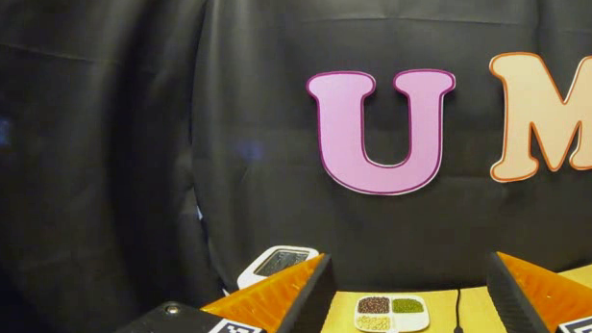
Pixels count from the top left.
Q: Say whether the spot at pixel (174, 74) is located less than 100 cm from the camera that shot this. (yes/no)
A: Yes
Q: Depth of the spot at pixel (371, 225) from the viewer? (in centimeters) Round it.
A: 68 cm
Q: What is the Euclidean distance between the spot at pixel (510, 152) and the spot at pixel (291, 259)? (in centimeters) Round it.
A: 54 cm
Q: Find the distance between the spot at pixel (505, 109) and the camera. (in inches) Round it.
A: 20 in
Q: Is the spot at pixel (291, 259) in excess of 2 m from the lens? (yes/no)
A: No
